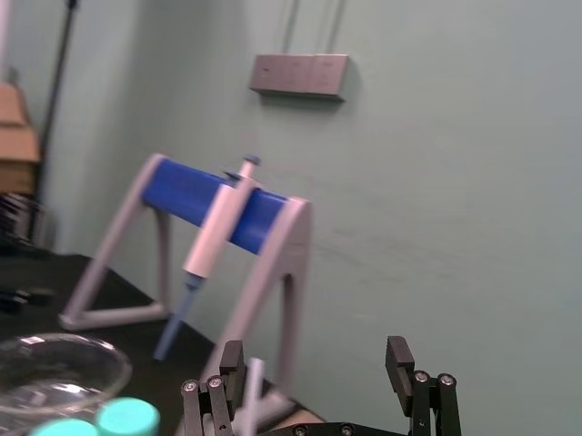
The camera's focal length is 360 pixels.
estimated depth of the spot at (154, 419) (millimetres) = 220
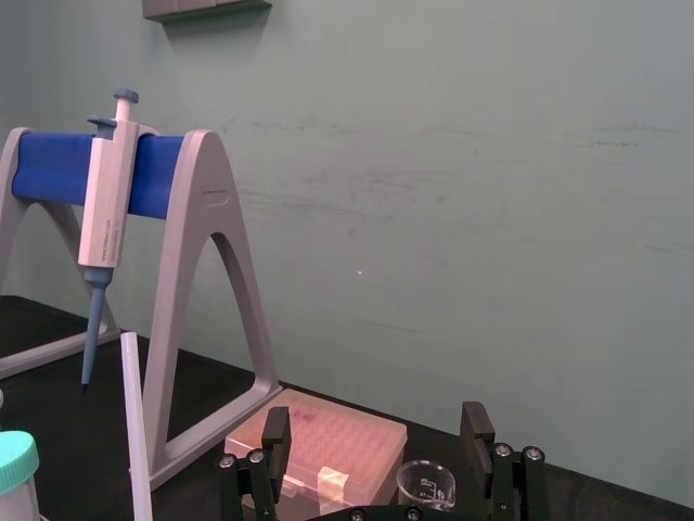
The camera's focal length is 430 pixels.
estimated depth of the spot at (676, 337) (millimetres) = 547
